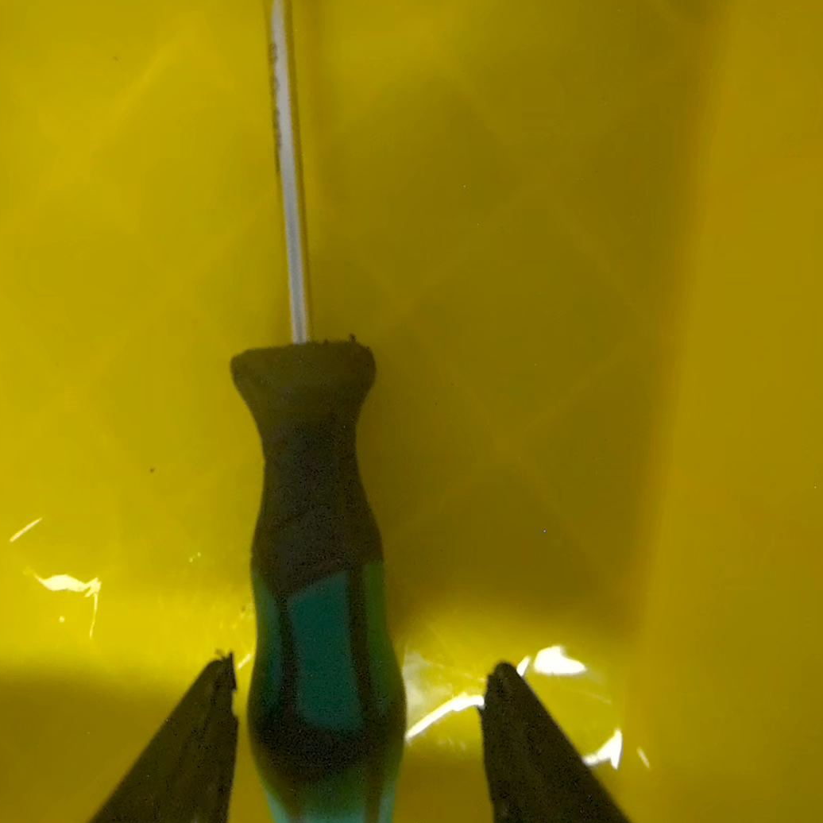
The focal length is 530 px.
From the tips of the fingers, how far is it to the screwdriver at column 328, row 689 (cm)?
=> 1.9
